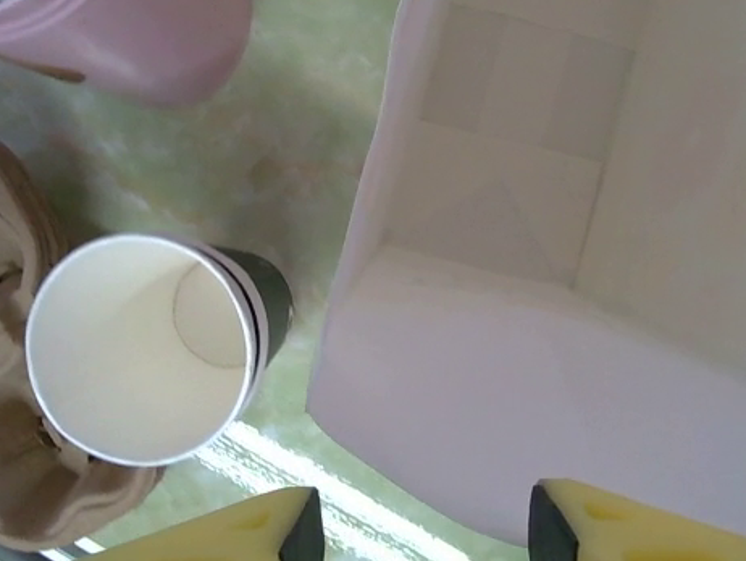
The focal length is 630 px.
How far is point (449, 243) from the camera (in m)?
0.348
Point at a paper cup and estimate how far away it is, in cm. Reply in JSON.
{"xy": [154, 332], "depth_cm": 32.0}
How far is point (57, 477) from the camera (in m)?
0.343
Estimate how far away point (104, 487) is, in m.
0.312
